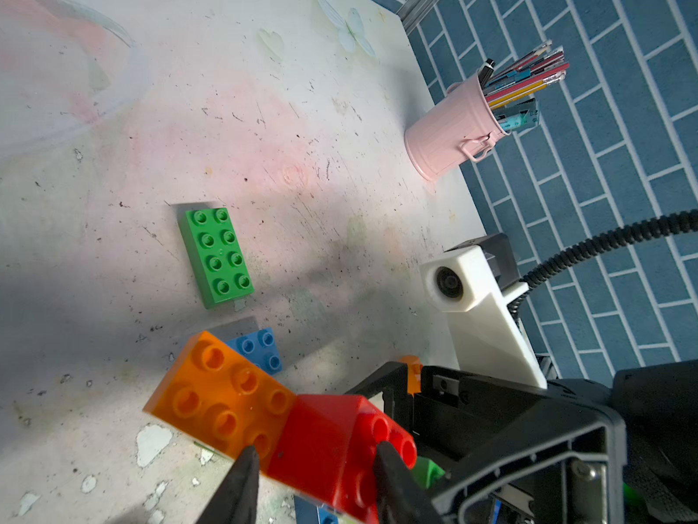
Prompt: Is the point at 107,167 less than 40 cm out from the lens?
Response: Yes.

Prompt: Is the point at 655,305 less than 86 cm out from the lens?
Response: Yes.

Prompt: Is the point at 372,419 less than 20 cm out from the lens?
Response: Yes.

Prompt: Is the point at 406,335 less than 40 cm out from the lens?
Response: Yes.

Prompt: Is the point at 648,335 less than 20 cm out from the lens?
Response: No.

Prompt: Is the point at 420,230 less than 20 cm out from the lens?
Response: No.

